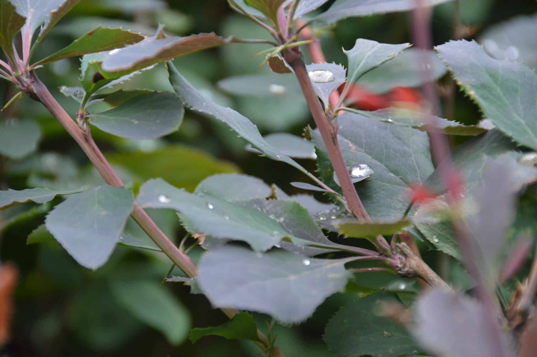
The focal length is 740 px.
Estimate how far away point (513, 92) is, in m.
0.21
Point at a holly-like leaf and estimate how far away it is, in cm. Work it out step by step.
Location: (214, 216)
Edge pixels: (139, 190), (290, 236)
Apparent size = √((290 - 139)² + (236 - 190)²) = 158 px
Actual size ≈ 3.8 cm
Distance from the camera = focal length × actual size / apparent size = 740 × 3.8 / 158 = 17.8 cm
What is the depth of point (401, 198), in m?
0.21
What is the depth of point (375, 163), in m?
0.23
